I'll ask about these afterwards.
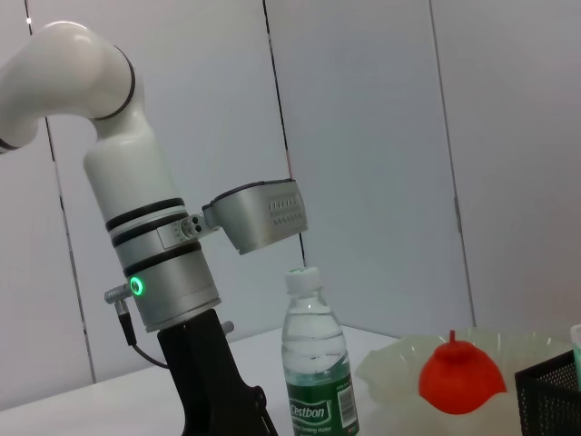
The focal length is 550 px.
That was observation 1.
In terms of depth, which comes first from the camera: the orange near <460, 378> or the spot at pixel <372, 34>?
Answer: the orange near <460, 378>
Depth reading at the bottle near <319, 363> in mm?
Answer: around 479 mm
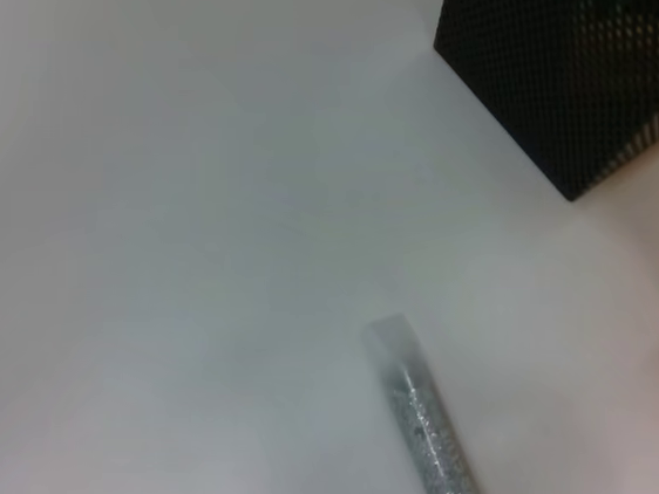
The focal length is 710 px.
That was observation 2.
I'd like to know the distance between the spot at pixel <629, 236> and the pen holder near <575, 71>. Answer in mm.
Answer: around 66 mm
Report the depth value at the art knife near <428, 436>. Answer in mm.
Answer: around 199 mm
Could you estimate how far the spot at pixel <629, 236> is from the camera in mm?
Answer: around 223 mm
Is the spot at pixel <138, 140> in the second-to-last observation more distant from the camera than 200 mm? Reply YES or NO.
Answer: YES
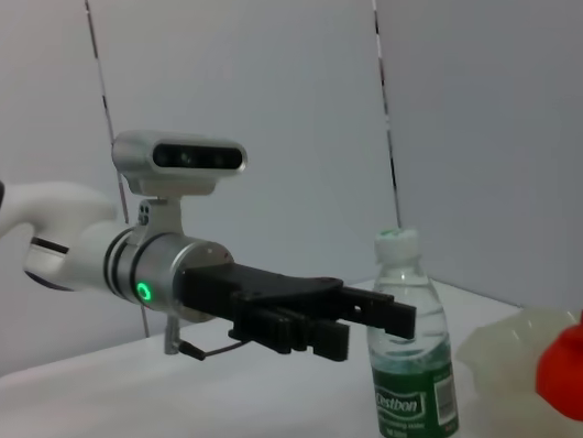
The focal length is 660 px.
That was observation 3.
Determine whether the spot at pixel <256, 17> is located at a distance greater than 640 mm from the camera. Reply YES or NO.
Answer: YES
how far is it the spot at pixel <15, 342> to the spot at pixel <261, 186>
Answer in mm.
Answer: around 383 mm
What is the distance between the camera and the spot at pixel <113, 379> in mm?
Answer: around 788 mm
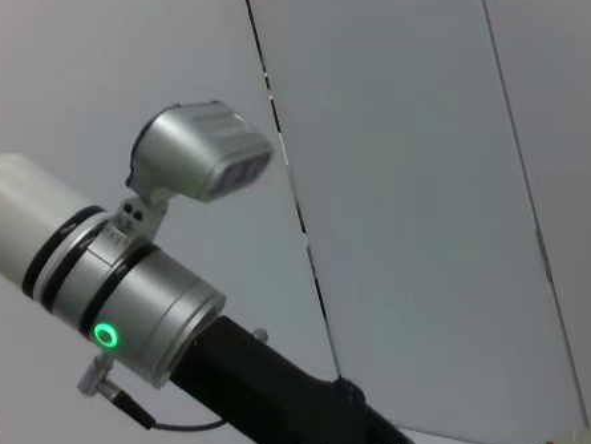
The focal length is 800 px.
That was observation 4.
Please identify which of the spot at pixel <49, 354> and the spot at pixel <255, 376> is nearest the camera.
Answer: the spot at pixel <255, 376>
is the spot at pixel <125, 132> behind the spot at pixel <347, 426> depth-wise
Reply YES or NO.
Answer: YES
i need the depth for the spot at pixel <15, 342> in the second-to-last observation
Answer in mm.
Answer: around 885 mm
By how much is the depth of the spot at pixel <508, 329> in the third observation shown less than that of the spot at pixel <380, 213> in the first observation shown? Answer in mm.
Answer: 231 mm
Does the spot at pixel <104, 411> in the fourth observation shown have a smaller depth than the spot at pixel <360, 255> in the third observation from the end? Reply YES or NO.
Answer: NO
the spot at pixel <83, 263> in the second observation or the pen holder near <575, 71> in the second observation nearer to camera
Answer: the pen holder near <575, 71> in the second observation
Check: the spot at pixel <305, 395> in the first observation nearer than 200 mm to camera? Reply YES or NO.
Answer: NO
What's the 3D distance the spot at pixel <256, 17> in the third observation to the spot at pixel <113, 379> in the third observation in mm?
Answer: around 514 mm
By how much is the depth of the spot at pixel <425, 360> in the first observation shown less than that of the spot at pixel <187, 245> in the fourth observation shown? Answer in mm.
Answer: 353 mm
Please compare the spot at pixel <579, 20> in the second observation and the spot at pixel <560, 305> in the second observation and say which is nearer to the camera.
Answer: the spot at pixel <579, 20> in the second observation
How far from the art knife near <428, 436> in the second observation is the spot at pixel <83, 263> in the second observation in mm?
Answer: around 118 mm
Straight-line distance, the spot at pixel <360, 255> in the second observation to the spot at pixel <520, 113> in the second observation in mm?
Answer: around 65 mm
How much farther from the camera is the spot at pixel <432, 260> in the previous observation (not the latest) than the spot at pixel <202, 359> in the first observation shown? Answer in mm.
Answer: 583 mm
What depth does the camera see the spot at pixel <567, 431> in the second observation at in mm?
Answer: around 207 mm
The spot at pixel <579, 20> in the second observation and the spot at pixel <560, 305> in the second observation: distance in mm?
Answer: around 88 mm
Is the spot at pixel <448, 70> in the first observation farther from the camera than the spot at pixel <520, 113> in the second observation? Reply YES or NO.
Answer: YES
